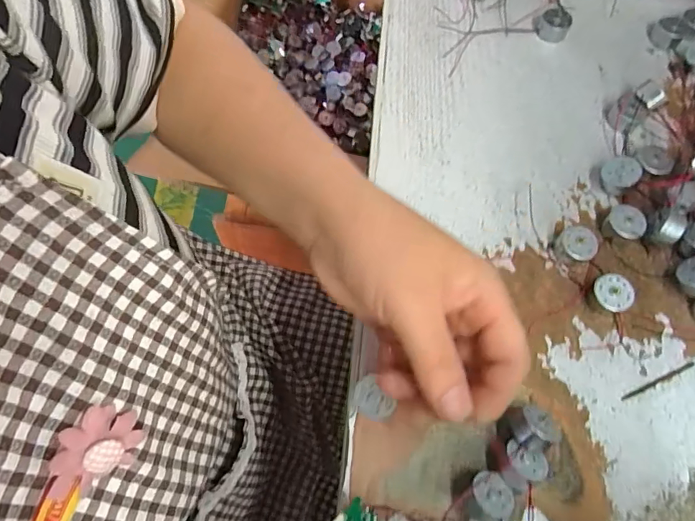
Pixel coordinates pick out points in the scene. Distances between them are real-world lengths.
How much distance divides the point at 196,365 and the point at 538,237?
0.227 meters

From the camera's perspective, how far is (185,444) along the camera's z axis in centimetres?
23.1

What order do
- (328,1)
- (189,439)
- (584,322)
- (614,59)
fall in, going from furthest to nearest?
(328,1) > (614,59) > (584,322) > (189,439)

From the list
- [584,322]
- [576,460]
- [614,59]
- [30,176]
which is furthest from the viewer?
[614,59]

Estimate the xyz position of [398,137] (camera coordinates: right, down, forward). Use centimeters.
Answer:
(3.7, -9.0, 33.5)

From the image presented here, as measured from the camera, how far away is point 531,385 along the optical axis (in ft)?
0.896

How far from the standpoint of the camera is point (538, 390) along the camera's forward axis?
10.70 inches

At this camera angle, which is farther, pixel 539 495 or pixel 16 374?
pixel 539 495

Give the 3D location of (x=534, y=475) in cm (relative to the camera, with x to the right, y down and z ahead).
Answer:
(9.8, 11.2, 24.1)

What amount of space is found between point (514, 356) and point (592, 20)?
31.3 centimetres

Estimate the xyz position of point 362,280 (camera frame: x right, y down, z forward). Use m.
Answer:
(0.007, 0.009, 0.201)

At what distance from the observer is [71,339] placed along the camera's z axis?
176 mm

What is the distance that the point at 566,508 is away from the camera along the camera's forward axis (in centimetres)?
25.1

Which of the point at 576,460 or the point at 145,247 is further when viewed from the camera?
the point at 576,460

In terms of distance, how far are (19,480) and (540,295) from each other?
0.277 meters

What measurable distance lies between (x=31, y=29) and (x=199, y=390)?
0.172 metres

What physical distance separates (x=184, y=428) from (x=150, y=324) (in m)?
0.061

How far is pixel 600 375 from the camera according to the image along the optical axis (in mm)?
276

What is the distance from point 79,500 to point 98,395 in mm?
43

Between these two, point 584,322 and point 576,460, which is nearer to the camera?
point 576,460

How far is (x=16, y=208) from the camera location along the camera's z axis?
6.27 inches

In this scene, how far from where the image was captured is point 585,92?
0.352m

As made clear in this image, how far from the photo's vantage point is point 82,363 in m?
0.180
